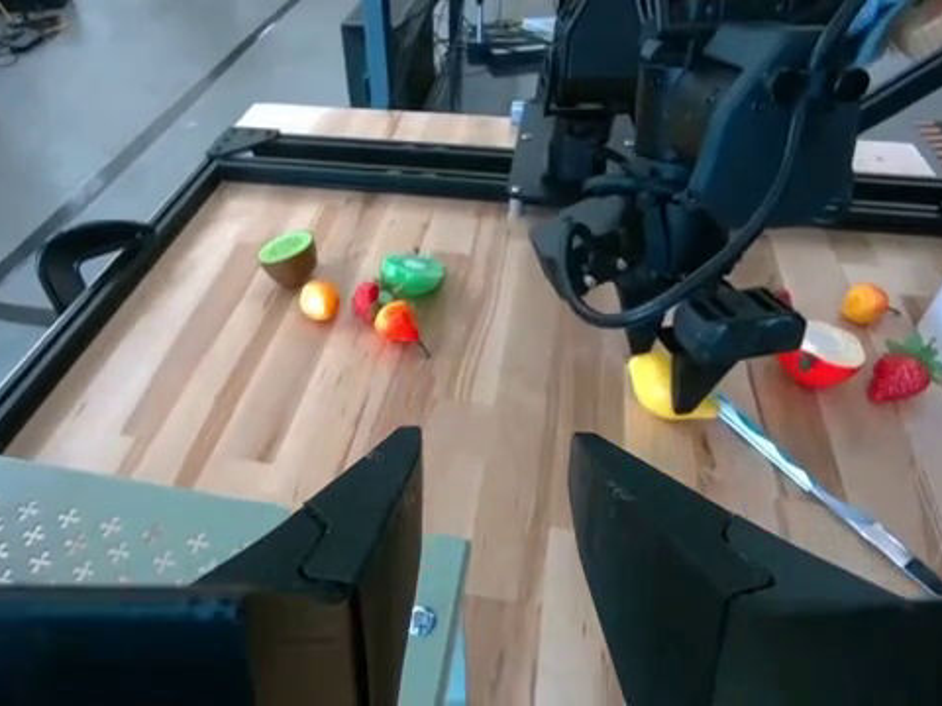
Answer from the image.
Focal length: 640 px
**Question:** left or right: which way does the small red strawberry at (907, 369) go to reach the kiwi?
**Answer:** left

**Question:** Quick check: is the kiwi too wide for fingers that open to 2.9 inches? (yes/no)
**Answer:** no

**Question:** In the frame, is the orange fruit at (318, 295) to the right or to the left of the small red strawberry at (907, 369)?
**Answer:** left

